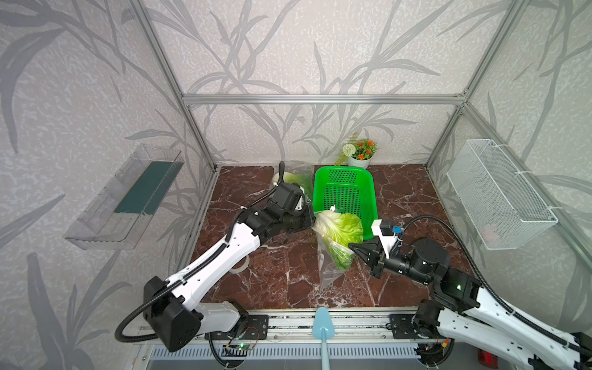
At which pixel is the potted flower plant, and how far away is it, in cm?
(359, 154), 110.1 cm
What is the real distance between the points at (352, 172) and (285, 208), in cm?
59.8
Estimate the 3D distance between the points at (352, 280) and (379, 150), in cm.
68.4
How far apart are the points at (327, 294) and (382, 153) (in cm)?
77.2
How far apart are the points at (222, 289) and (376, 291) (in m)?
0.564
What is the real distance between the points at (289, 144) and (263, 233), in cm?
74.0
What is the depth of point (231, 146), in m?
1.177
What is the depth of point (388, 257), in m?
0.555
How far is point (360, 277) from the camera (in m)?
0.857
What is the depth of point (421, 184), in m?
1.153
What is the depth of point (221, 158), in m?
1.233
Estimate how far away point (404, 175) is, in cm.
119.4
